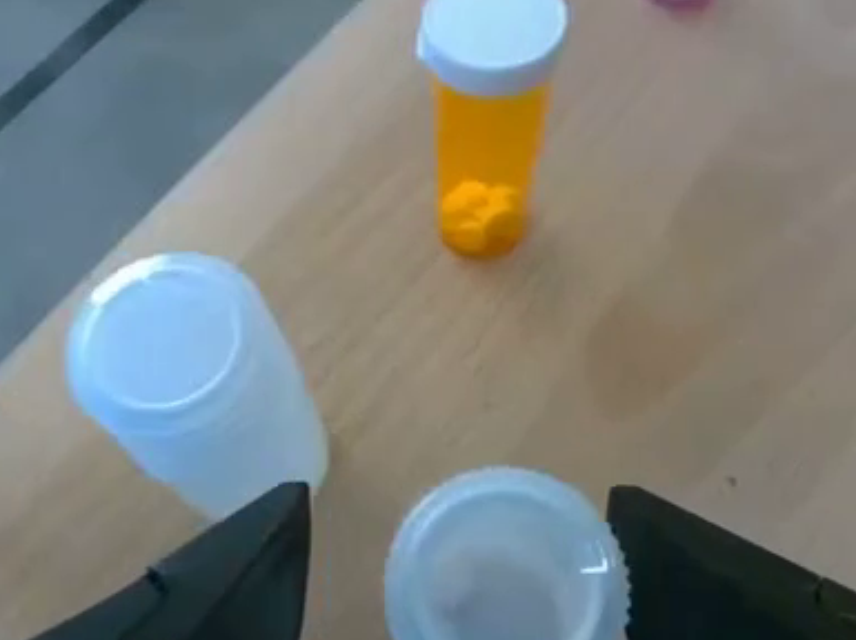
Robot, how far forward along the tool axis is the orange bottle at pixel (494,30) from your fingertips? About 1.8 in along the axis.
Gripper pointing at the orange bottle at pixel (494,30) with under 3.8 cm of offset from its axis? Nope
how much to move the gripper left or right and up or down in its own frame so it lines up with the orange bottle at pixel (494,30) It's 0.2 in to the right and 2.9 in up in the gripper's frame.
